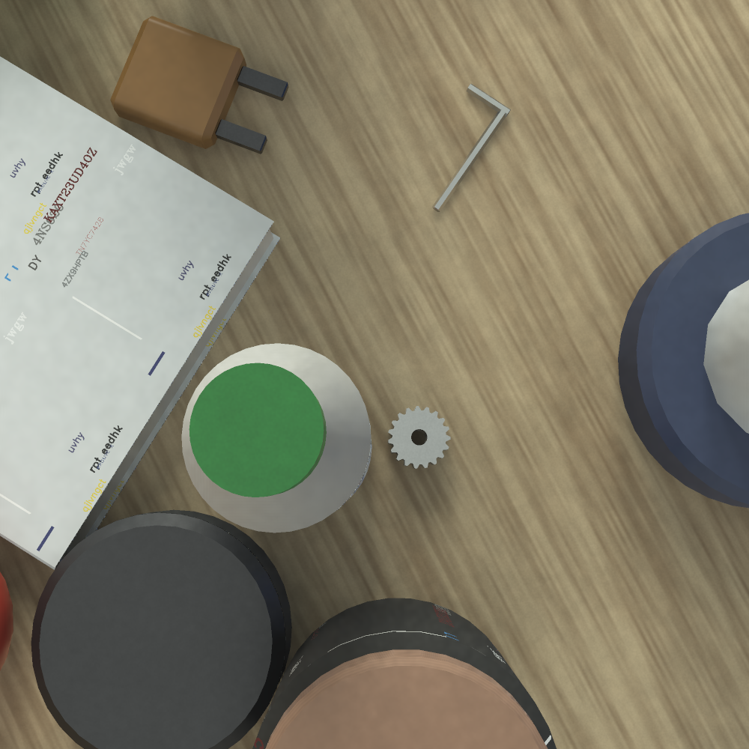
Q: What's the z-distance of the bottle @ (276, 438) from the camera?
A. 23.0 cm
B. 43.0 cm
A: A
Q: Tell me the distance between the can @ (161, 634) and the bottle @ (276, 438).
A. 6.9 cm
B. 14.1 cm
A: B
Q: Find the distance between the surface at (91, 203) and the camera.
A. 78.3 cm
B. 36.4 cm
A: B
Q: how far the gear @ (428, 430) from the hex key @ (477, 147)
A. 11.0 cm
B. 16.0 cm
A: A
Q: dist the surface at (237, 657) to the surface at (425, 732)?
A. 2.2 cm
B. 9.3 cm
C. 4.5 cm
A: B
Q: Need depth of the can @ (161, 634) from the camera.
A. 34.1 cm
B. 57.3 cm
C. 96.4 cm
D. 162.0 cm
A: A
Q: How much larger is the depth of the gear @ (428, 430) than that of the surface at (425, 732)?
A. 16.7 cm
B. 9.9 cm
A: B
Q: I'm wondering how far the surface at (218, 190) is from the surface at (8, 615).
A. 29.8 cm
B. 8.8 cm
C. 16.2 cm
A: C
